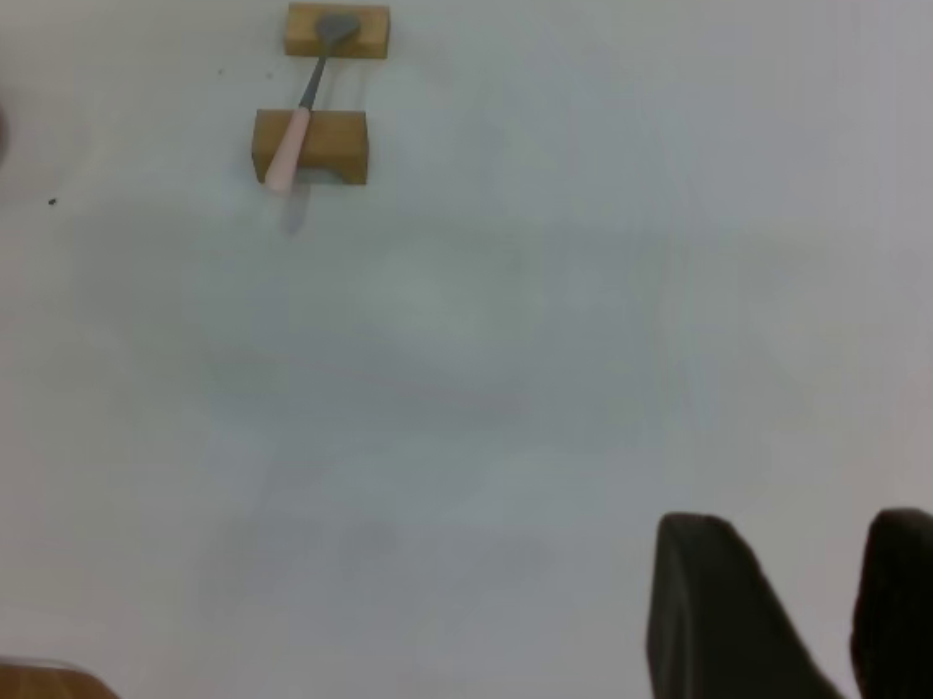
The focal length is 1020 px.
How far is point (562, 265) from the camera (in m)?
0.550
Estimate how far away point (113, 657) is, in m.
0.455
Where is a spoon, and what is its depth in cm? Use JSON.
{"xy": [334, 29], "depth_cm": 61.5}
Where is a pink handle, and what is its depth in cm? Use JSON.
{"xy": [282, 170], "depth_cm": 55.3}
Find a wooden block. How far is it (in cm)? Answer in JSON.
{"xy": [368, 44], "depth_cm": 61.2}
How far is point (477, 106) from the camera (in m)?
0.602
